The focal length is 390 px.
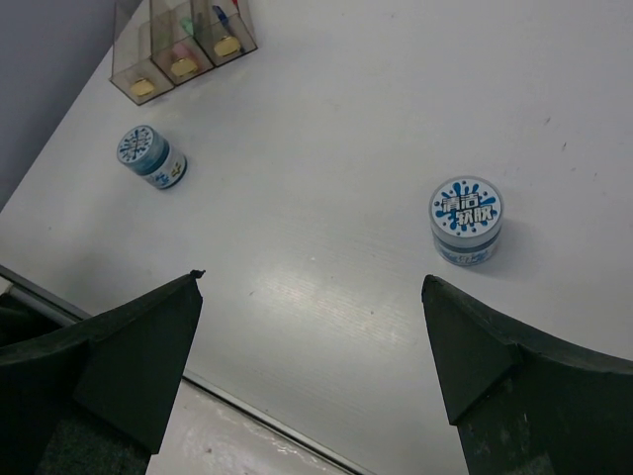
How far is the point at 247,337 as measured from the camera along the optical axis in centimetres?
43.6

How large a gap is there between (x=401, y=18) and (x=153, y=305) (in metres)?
0.573

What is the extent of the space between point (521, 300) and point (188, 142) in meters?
0.501

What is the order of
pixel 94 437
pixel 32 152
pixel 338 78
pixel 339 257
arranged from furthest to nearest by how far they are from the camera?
pixel 32 152 > pixel 338 78 > pixel 339 257 > pixel 94 437

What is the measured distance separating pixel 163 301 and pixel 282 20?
63.9cm

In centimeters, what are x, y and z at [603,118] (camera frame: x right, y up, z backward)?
(29.3, 12.2, -40.3)

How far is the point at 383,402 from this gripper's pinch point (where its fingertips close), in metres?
0.266

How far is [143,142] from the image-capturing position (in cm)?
51.8

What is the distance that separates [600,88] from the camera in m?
0.416

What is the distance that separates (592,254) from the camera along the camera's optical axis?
0.357 metres

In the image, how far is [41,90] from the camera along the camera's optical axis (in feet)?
2.389

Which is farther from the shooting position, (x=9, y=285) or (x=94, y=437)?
(x=9, y=285)

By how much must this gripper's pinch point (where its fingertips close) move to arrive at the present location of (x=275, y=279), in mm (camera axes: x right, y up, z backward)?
(-52, -33, -305)

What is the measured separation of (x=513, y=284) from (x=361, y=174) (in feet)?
0.684

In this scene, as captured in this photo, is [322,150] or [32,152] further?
[32,152]

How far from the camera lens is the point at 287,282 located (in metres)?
0.448

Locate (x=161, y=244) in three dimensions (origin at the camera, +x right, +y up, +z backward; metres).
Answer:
(-0.224, -0.014, -0.532)

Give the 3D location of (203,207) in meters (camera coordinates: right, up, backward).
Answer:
(-0.167, 0.038, -0.533)

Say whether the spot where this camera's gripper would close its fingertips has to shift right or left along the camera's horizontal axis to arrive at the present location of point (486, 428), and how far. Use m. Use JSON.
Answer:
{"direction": "right", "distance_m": 0.044}

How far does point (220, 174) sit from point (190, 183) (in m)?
0.049

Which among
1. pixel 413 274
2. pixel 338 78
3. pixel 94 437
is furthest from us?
pixel 338 78

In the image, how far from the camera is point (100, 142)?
2.192ft

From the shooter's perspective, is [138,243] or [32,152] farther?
[32,152]

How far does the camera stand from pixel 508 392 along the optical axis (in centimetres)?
8.0

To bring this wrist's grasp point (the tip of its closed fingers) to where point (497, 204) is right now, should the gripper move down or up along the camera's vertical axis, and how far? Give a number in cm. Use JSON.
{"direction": "up", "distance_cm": 4.5}

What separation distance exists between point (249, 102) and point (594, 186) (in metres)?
0.457

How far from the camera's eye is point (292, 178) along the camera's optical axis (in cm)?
50.2
